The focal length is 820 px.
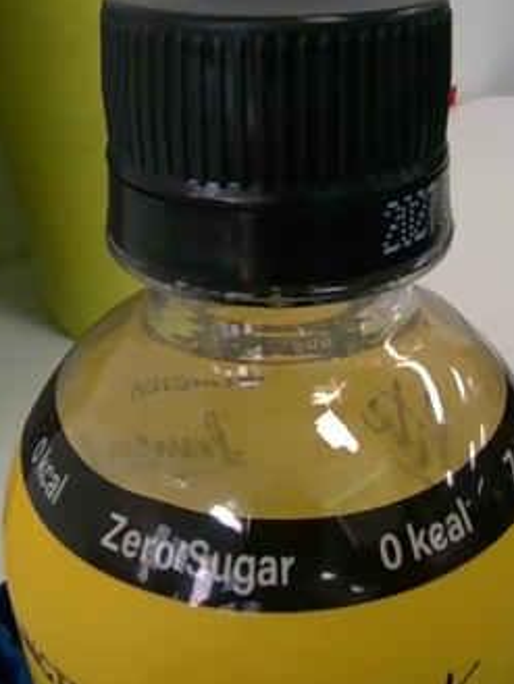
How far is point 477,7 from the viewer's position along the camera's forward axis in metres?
0.681

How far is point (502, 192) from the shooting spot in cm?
56.5

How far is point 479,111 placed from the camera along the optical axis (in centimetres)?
71.4

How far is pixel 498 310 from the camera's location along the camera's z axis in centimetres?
43.7

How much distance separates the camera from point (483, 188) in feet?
1.878

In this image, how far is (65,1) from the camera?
0.984 feet

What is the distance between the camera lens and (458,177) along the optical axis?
58.5 cm

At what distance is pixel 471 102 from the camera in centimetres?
73.0

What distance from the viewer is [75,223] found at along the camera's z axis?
0.369 meters
